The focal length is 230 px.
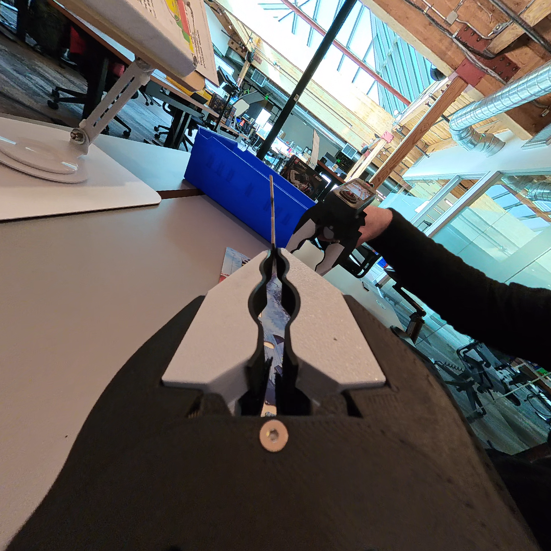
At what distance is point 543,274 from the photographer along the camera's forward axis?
8.847 ft

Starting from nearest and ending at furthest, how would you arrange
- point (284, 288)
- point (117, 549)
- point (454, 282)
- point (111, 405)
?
1. point (117, 549)
2. point (111, 405)
3. point (284, 288)
4. point (454, 282)

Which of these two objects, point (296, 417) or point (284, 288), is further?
point (284, 288)

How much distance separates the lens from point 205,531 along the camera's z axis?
0.124ft

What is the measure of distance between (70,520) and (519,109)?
4893 mm

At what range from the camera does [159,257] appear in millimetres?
254

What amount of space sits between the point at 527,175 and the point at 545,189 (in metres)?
0.38

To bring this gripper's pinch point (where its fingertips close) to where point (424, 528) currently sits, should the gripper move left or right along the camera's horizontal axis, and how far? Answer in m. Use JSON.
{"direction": "right", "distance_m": 0.024}

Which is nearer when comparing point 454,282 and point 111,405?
point 111,405

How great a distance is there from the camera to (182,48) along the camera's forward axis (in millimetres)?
245

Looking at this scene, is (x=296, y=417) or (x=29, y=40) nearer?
(x=296, y=417)

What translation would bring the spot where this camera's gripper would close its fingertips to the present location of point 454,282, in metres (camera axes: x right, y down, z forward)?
(0.318, 0.027, 0.259)

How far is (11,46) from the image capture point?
250.4 centimetres

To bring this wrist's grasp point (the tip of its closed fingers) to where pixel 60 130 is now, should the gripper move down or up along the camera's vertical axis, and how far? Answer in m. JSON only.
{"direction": "up", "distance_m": 0.185}

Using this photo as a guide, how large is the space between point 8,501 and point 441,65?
4738mm

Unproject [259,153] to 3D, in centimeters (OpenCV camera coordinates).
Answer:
(-9.8, -76.4, 144.6)

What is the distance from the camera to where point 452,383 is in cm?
252.5

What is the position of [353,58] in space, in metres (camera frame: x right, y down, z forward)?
(1.600, -4.453, 4.748)

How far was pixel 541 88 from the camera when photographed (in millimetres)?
2058

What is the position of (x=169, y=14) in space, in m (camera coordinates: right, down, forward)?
(-0.119, -0.295, 0.261)

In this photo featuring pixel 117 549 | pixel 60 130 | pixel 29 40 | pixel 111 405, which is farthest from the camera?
pixel 29 40

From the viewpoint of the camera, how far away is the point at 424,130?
330.8cm

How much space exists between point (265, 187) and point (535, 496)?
56.0 centimetres

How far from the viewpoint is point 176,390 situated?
62 mm

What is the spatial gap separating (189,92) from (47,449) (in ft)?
9.07

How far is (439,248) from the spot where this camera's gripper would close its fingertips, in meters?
0.40

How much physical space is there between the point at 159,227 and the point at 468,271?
509mm
